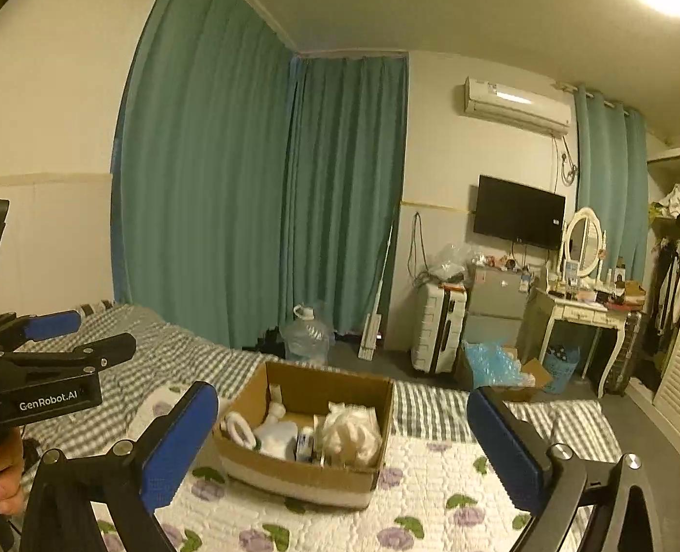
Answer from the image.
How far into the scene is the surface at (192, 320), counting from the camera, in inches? 57.2 in
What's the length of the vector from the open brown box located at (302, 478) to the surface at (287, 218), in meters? 2.186 m
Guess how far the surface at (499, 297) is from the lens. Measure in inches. 67.7 in
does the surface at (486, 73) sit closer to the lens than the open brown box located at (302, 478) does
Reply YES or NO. NO
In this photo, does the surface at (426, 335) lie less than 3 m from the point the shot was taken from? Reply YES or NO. YES
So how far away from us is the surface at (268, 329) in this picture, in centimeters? 228.2 cm
